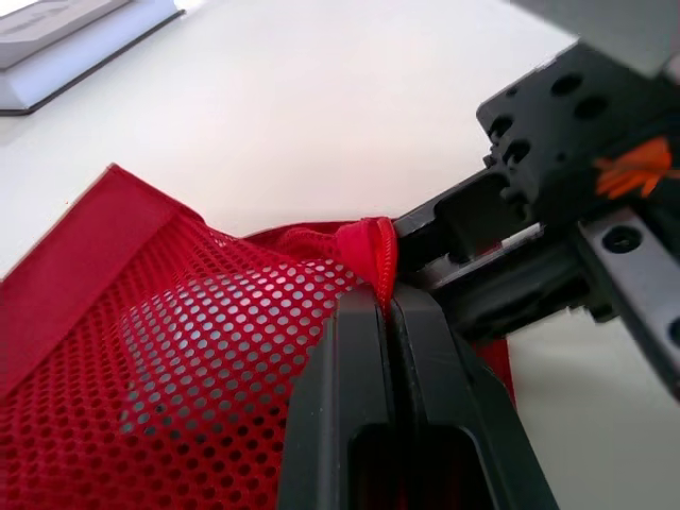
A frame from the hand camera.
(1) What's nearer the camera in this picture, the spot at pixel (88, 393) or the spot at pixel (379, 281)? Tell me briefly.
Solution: Should be the spot at pixel (379, 281).
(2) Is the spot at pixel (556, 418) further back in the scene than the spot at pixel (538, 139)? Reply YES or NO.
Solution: YES
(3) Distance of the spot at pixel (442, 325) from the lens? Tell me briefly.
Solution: 0.072 meters or so.
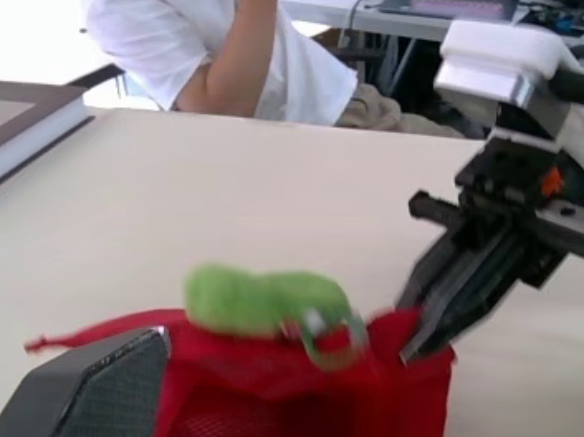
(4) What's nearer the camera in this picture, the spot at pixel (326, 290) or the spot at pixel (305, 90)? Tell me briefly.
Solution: Should be the spot at pixel (326, 290).
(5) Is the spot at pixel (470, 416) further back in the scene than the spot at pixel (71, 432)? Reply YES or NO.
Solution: YES
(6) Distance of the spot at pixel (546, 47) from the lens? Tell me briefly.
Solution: 0.247 meters or so.
